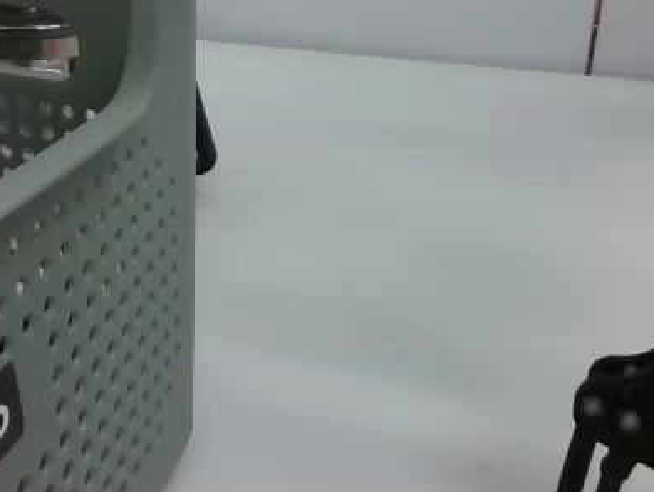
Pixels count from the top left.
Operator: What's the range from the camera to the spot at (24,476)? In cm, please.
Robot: It's 24.6cm away.
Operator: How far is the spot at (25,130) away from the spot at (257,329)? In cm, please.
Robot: The distance is about 13.8cm.
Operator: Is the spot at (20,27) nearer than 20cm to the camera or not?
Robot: no
